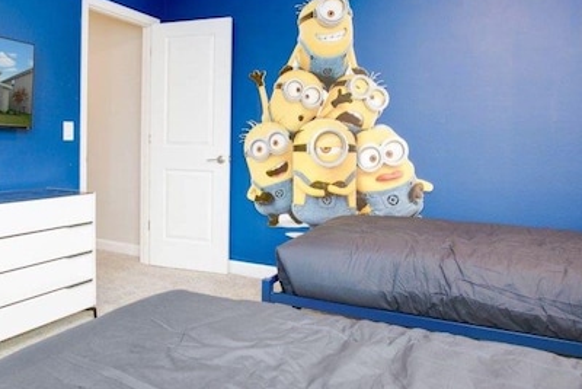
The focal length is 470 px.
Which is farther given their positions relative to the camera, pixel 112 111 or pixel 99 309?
pixel 112 111

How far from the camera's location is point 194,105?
398 cm

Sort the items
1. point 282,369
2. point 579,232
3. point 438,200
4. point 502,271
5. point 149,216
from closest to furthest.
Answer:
point 282,369 < point 502,271 < point 579,232 < point 438,200 < point 149,216

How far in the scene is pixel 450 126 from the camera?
135 inches

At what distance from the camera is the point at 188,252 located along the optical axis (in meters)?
4.13

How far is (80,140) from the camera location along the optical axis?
11.1ft

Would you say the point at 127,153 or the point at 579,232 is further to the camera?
the point at 127,153

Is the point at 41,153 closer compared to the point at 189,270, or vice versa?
the point at 41,153

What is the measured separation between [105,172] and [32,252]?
2300mm

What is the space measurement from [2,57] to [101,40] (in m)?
1.95

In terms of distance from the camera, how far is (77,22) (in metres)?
3.25

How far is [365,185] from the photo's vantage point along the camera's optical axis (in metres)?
3.67

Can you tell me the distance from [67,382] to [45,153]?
2571 mm

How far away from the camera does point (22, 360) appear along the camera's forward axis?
3.45 ft

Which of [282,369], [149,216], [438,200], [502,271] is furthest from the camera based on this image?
[149,216]

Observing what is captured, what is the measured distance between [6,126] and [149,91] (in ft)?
4.97

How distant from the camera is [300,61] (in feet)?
12.2

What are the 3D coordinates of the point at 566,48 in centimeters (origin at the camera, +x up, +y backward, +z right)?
(94, -310, 175)

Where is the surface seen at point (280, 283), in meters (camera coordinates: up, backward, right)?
(-0.49, -2.70, -0.07)

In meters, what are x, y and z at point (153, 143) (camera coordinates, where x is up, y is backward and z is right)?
(0.47, -4.11, -1.26)

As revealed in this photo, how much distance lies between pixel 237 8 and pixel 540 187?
268 centimetres

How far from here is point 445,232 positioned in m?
2.85

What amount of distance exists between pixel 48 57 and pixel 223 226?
75.6 inches
